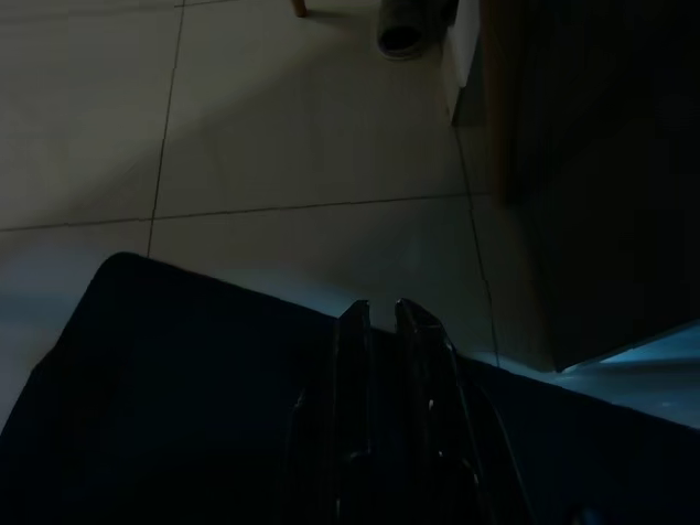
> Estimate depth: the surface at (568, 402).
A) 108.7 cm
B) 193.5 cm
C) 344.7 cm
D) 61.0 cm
D)
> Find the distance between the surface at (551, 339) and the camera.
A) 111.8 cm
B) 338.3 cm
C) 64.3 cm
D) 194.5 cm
C)
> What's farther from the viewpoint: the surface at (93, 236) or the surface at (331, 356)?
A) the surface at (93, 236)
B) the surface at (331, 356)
A)
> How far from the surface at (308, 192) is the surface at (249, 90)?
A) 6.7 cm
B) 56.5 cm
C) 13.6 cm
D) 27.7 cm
D)
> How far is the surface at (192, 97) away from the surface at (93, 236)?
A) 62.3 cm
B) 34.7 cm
B)
